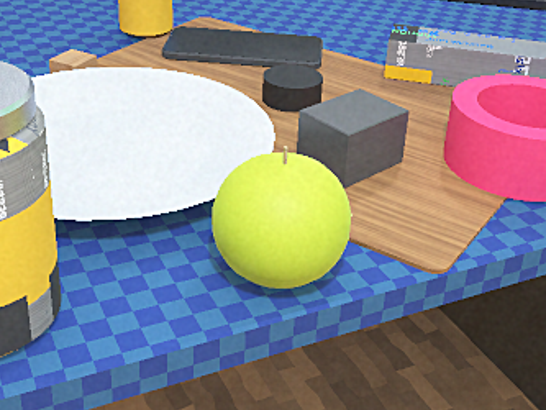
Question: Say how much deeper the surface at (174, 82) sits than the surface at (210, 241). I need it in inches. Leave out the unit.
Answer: 6.1

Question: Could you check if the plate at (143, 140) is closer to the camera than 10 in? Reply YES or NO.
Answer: NO

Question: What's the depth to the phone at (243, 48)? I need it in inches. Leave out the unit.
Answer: 30.5

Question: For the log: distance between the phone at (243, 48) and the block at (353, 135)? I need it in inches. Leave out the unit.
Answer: 10.0

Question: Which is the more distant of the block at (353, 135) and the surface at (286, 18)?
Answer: surface at (286, 18)

